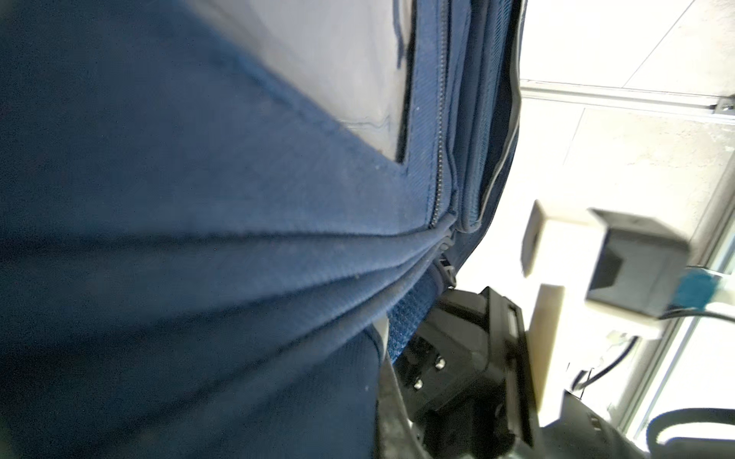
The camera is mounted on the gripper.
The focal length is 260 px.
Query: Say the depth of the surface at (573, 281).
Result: Estimated at 103mm.
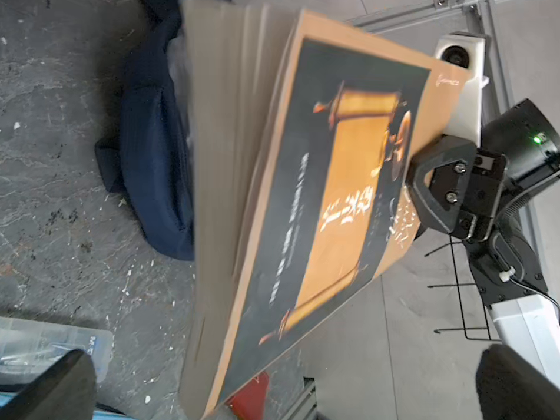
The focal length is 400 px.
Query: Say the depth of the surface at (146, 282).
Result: Estimated at 472mm.
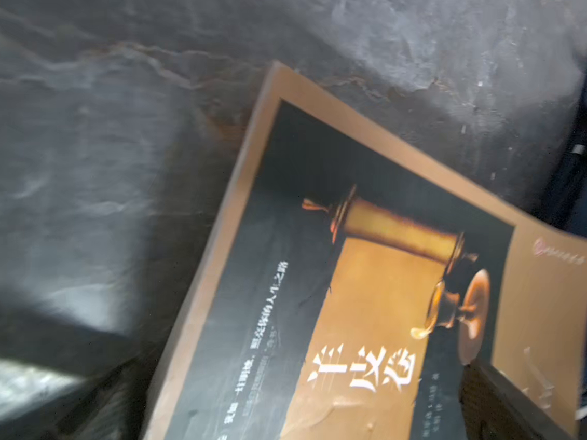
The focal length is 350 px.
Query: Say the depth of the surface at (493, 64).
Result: Estimated at 182mm.
